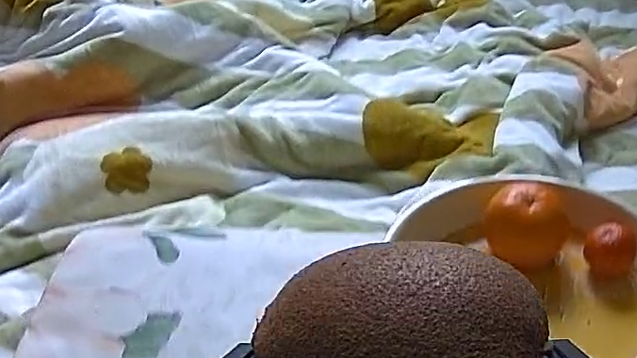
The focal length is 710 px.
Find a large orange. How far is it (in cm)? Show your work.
Pixel: (528, 225)
Opposite edges: (512, 182), (540, 268)
Span in the image = √((540 - 512)² + (268 - 182)²) = 90 px
Actual span ≈ 5.8 cm
Depth = focal length × actual span / span in the image = 710 × 5.8 / 90 = 45.8 cm
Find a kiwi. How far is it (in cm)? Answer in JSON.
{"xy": [407, 353], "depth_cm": 11.9}
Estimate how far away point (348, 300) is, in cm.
12.5
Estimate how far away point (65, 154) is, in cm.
79.0
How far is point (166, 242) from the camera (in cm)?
47.6
